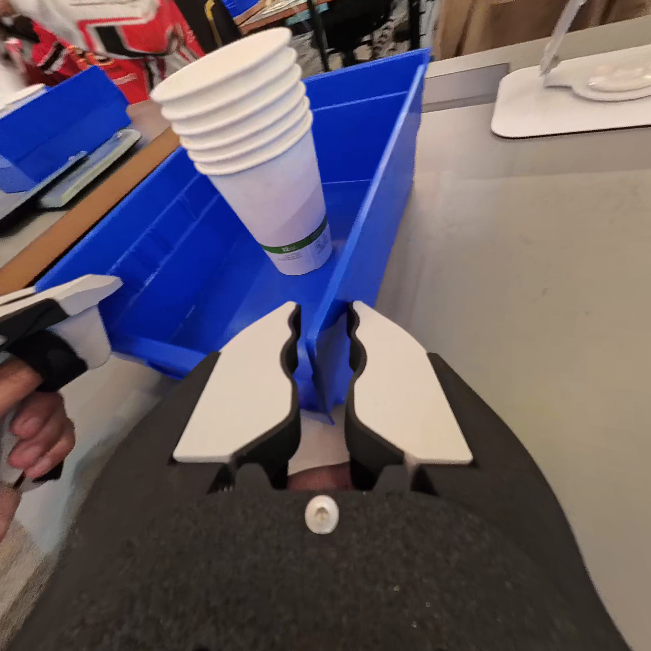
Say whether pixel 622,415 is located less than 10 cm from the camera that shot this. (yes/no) no
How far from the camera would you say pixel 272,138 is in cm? around 16.2 cm
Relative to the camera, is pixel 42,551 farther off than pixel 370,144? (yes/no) no
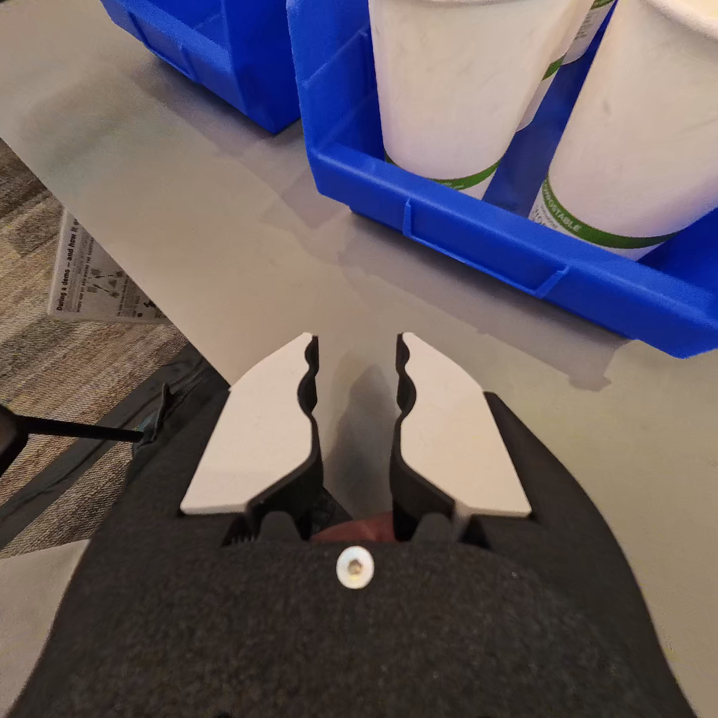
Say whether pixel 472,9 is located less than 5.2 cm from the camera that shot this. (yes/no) no
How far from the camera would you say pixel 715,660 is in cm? around 11.7 cm
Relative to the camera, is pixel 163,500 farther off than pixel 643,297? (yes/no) no
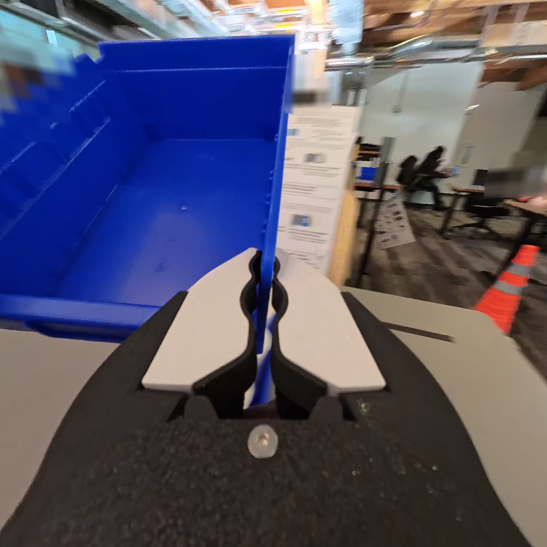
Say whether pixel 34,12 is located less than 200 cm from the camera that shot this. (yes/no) no
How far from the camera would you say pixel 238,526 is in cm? around 4.0 cm
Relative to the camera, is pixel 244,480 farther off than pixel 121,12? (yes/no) no
